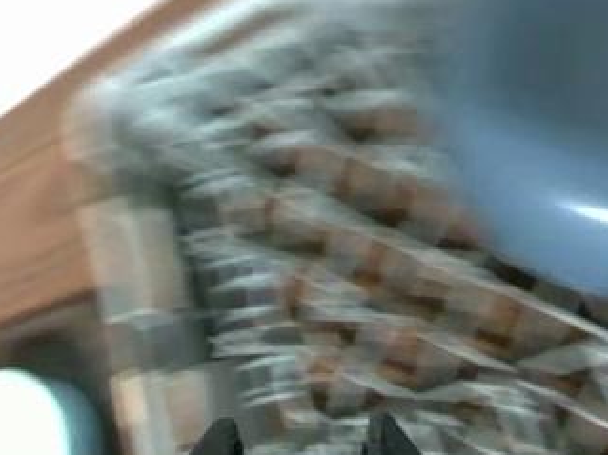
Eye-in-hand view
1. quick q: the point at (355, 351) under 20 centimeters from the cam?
nope
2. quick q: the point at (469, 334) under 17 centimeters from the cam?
nope
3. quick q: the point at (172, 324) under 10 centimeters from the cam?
nope
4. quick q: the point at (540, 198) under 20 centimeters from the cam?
nope
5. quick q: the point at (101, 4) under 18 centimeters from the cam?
nope
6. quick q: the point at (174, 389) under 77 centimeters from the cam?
yep
